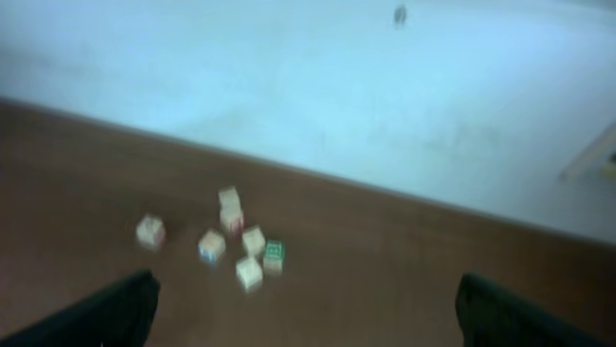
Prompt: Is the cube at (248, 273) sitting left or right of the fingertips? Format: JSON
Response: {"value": "left"}

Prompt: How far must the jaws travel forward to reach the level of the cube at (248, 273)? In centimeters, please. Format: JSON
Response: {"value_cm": 29.2}

